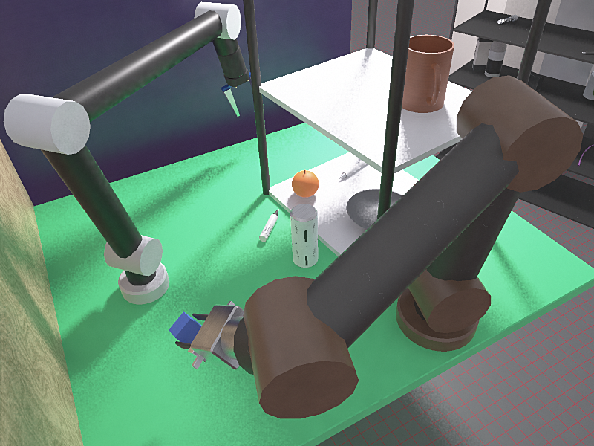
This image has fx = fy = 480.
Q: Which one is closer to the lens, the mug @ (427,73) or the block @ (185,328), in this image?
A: The block.
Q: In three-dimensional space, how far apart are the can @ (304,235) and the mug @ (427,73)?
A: Straight line: 36.8 centimeters.
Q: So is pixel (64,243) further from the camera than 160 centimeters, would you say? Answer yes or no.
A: No
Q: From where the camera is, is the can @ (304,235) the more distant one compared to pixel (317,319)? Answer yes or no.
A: Yes
